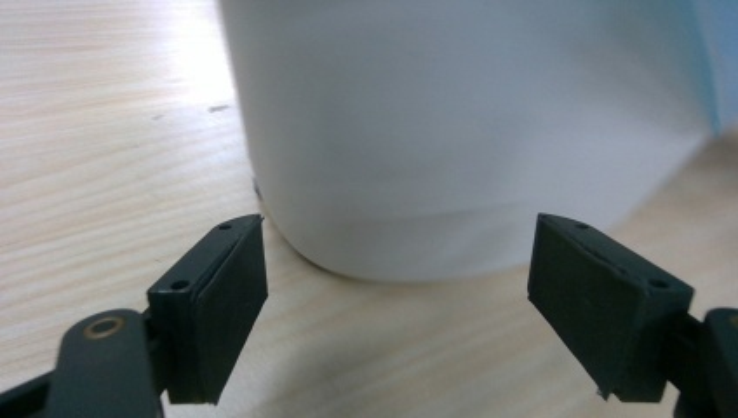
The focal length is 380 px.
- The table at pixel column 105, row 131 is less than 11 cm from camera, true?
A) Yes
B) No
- B
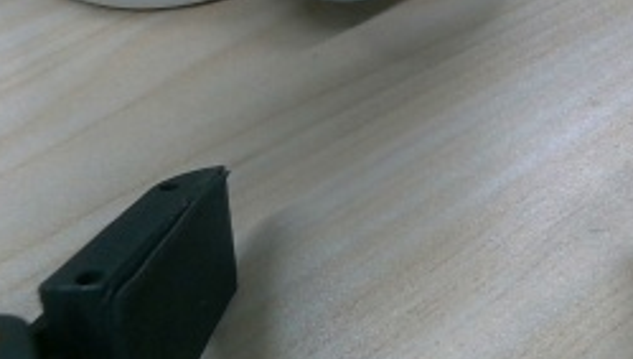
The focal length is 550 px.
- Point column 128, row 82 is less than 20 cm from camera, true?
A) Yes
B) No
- A
